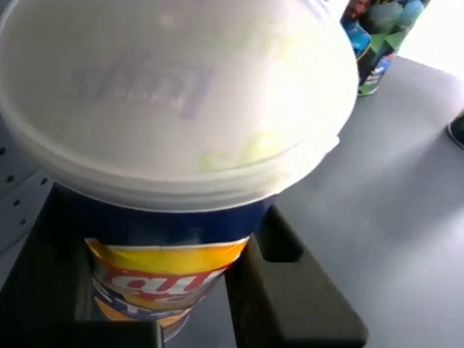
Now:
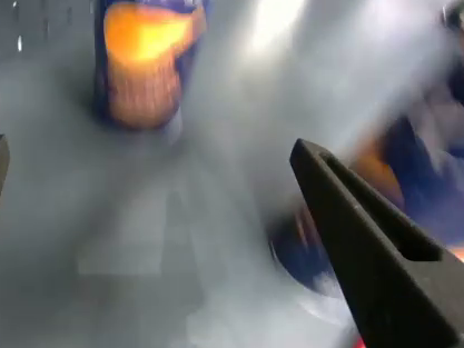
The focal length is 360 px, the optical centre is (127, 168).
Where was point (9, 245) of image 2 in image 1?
out of view
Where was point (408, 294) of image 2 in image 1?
on the gripper
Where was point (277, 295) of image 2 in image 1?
out of view
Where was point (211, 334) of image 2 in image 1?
out of view
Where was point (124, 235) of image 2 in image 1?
out of view
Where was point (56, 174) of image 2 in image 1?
out of view
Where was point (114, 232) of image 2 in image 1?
out of view
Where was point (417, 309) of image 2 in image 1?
on the gripper
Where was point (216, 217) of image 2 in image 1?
out of view
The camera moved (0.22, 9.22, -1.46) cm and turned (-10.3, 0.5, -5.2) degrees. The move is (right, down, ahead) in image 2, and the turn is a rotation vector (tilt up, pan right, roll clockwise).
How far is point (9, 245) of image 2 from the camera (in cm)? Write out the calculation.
Same point in image 1: out of view, so can't triangulate
Estimated depth ≈ 20.1 cm
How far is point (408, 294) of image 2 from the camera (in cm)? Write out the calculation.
Same point in image 1: it moves with the camera, so can't triangulate
Estimated depth ≈ 7.5 cm
